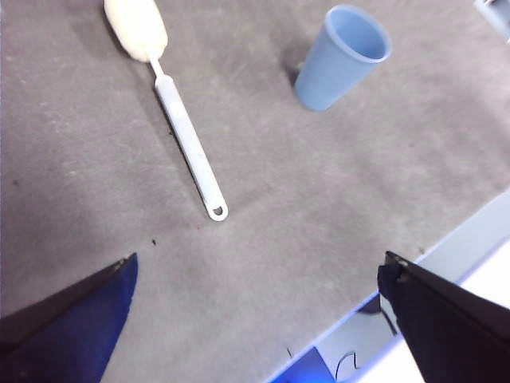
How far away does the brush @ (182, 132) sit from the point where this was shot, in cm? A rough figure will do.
37 cm.
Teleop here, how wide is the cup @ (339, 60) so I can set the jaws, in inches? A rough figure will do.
About 3 in, judging by the image.
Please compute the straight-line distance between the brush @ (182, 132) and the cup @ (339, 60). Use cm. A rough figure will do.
About 19 cm.
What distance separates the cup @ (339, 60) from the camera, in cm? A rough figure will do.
40 cm, roughly.
